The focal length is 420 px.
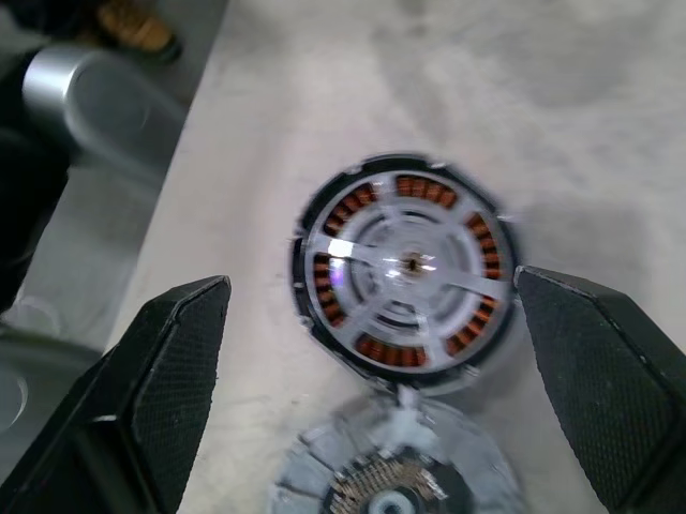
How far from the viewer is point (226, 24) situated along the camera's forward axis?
213 mm

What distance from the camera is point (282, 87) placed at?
20.7 cm

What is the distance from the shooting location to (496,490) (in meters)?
0.148

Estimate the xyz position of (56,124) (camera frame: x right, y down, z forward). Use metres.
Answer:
(-0.207, -0.098, 0.310)

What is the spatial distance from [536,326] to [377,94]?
0.501 feet

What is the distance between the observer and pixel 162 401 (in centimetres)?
6.6

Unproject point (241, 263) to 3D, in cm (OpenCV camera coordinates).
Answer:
(-4.2, 0.3, 18.6)

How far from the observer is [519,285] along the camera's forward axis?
0.104 m

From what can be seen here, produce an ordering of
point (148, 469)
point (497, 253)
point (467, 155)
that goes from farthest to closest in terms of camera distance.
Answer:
point (467, 155)
point (497, 253)
point (148, 469)

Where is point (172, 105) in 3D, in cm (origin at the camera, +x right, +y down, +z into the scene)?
(-14.6, -13.4, 37.0)

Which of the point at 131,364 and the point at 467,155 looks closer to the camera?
the point at 131,364

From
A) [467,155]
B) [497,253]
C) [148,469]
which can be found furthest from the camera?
[467,155]

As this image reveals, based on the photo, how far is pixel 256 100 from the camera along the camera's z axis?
0.670 ft

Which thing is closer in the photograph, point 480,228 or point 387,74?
point 480,228

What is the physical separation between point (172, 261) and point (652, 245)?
21.9 cm

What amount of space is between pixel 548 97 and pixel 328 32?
0.383 feet

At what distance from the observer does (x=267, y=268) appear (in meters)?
0.186

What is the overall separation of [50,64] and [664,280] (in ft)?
1.332

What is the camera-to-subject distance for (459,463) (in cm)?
15.0

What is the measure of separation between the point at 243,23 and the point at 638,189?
0.211 meters

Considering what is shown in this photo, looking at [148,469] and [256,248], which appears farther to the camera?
[256,248]

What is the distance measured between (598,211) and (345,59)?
5.65 inches

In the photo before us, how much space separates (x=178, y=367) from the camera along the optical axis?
0.072 meters
